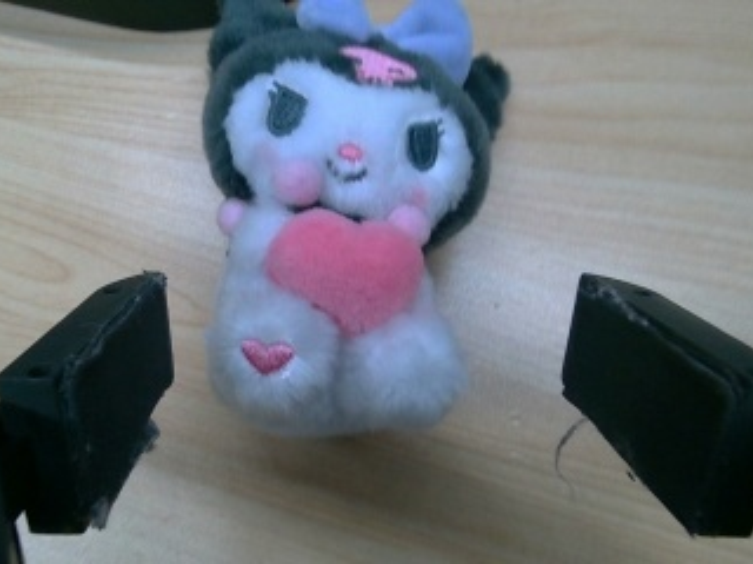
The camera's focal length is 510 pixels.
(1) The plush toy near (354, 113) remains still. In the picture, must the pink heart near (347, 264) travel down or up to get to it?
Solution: up
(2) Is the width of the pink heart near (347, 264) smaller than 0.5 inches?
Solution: No.
